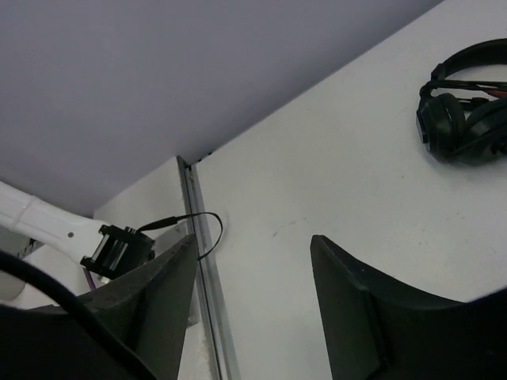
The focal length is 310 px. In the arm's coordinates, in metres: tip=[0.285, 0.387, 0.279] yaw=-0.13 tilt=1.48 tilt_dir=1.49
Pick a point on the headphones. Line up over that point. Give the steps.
Headphones: at (474, 140)
Where the gripper would land: (376, 341)
Offset right in the picture ~ 0.165 m
Offset up in the picture ~ 0.186 m
Picture right, in the arm's axes = (cos(yaw), sin(yaw)) = (cos(-0.13), sin(-0.13)) = (0.992, -0.130)
Picture up, in the arm's axes = (-sin(yaw), cos(yaw)) = (0.130, 0.992)
Move = offset right * picture right + offset up * picture up = 0.165 * (0.992, -0.130) + 0.186 * (0.130, 0.992) = (0.188, 0.163) m
Goal = tip + move = (0.285, 0.387) + (0.188, 0.163) = (0.473, 0.550) m
Length of the move = sqrt(0.188**2 + 0.163**2) = 0.249 m
Lined up before moving (within 0.02 m)? 0.249 >= 0.02, so no
